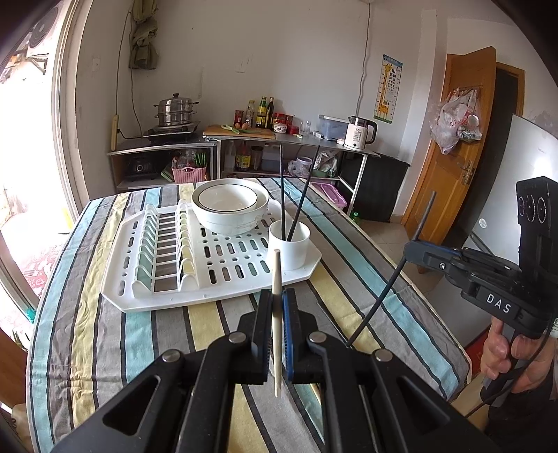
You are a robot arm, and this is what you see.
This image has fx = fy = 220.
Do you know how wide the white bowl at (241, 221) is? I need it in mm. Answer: around 137 millimetres
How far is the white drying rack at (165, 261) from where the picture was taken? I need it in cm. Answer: around 34.2 centimetres
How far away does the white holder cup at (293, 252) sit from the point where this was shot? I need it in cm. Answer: around 33.8 centimetres
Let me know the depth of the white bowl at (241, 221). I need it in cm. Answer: around 37.0 centimetres
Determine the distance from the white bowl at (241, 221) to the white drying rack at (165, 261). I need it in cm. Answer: around 15.4 centimetres
